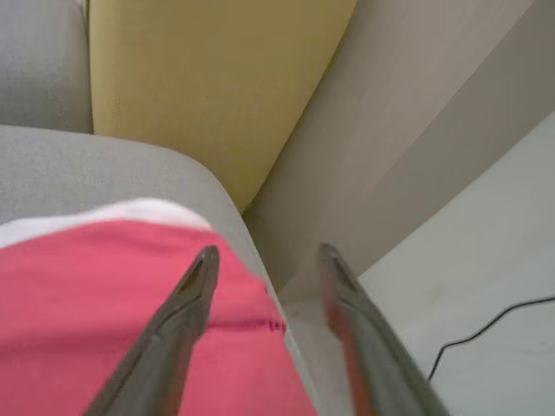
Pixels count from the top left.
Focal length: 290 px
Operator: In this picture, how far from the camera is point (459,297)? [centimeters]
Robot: 54.8 cm
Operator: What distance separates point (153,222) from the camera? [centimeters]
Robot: 25.1 cm
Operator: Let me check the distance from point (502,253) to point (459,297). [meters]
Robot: 0.114 m
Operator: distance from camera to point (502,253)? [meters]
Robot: 0.496 m
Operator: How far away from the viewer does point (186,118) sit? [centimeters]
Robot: 39.5 cm
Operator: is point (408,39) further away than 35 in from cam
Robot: no
